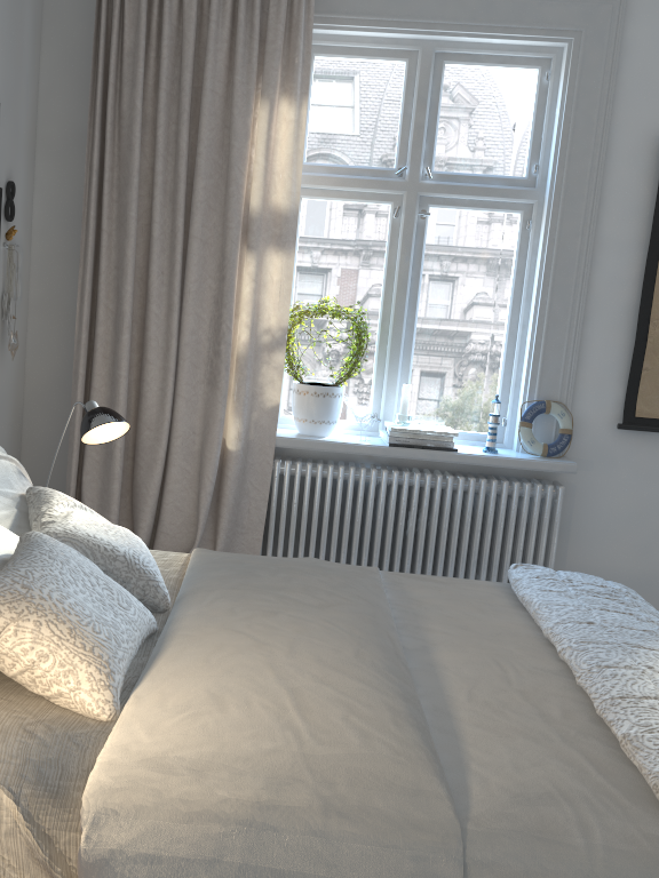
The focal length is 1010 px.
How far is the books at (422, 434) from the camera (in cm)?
411.6
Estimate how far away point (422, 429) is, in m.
4.104
